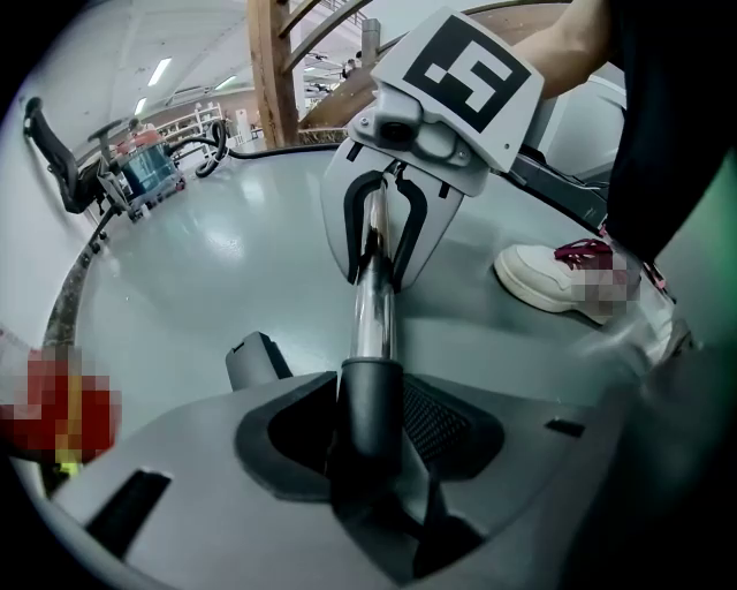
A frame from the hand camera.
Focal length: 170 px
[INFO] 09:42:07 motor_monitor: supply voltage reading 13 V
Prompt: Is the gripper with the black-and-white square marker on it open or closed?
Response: Closed on a shiny rod

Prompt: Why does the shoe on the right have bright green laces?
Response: The laces on that shoe aren't green; they are dark red.

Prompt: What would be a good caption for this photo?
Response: A fisheye view of a workspace with a marker-topped gripper, a shiny metal rod and a person standing nearby.

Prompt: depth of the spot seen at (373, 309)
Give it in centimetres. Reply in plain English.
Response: 12.0 cm or so.

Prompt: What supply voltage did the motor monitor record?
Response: The motor monitor recorded a supply voltage of 13 V.

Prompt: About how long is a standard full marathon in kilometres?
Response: About 42 kilometres

